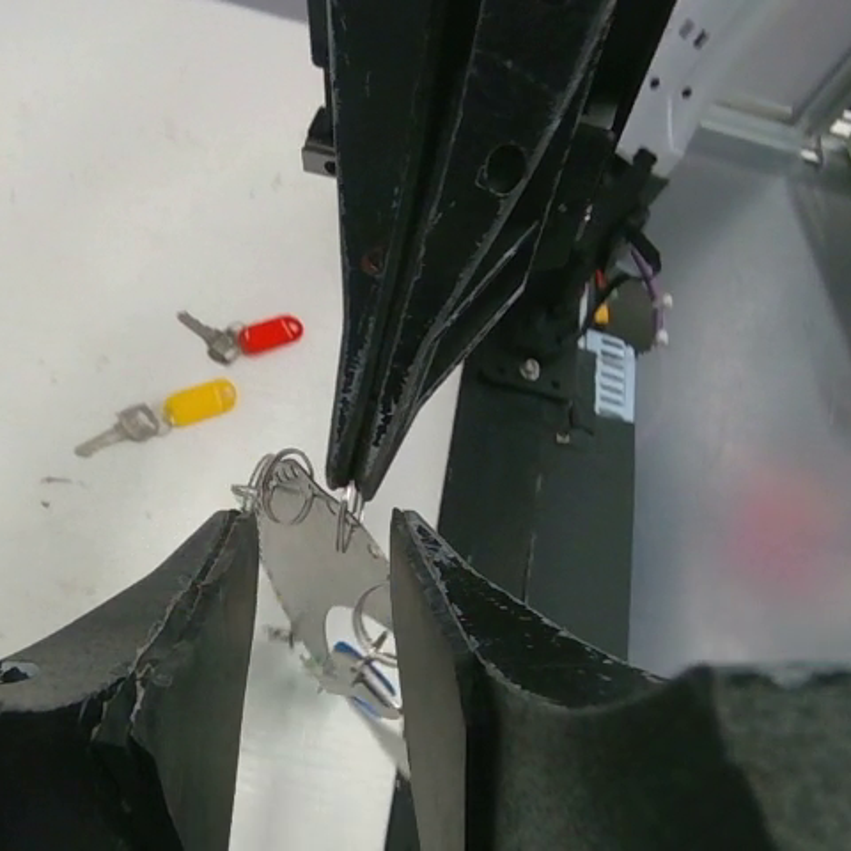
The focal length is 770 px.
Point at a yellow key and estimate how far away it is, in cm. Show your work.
Pixel: (206, 399)
Edges: (166, 414), (235, 391)
Size in the image = sqrt((235 - 166)^2 + (414 - 391)^2) = 73 px
Real size: about 4.4 cm
Distance = focal length * real size / size in the image = 770 * 4.4 / 73 = 46.4 cm
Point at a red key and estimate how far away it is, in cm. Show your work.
Pixel: (273, 332)
Edges: (239, 343), (302, 324)
Size in the image = sqrt((302 - 239)^2 + (343 - 324)^2) = 66 px
Real size: about 4.5 cm
Distance = focal length * real size / size in the image = 770 * 4.5 / 66 = 52.5 cm
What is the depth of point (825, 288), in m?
0.632
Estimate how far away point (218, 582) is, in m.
0.105
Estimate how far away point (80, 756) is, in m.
0.050
